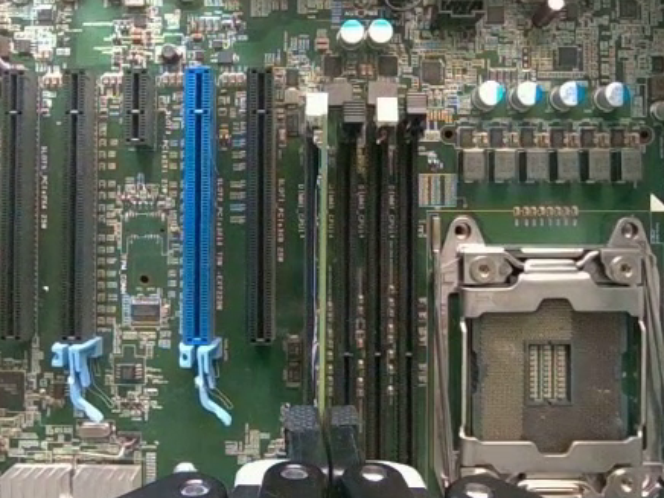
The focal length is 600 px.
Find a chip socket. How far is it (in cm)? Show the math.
Position in the image: (547, 363)
Edges: (431, 371), (655, 373)
Span in pixels = √((655 − 431)² + (373 − 371)²) = 224 px
Physical span ≈ 7.5 cm
Distance = focal length × physical span / span in pixels = 600 × 7.5 / 224 = 20.1 cm
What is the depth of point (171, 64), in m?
0.21
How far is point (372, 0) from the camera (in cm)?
20.6
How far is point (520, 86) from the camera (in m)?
0.20
